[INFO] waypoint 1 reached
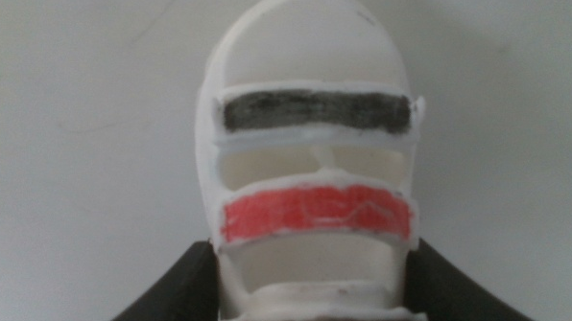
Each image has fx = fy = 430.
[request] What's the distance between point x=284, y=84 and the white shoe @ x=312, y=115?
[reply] 0.9 centimetres
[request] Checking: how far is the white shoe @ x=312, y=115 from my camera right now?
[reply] 8.9 centimetres
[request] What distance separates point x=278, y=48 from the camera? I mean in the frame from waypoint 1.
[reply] 9.5 centimetres
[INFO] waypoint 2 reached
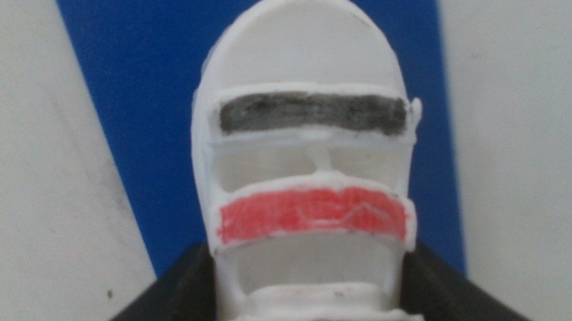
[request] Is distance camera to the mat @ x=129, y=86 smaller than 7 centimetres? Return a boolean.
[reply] False
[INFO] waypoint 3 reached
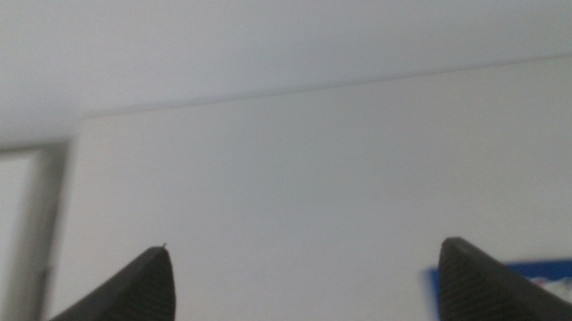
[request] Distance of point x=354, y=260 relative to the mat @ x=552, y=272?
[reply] 20.1 centimetres
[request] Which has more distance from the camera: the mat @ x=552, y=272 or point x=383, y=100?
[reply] Point x=383, y=100
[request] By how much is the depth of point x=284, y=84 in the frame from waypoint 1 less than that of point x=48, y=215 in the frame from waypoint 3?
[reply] 53.1 centimetres
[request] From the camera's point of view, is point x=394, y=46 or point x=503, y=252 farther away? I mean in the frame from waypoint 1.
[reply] Point x=503, y=252
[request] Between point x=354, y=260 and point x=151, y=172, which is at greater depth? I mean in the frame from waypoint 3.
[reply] Point x=151, y=172
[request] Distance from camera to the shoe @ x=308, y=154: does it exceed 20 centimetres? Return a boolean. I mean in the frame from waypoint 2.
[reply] False
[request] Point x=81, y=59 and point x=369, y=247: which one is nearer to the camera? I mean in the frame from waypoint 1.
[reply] Point x=369, y=247
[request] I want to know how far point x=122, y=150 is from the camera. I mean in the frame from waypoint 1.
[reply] 13.7 centimetres
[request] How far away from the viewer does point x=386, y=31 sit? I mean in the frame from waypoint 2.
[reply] 12.5 centimetres
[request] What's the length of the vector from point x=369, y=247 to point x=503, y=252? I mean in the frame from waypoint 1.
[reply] 8.7 centimetres
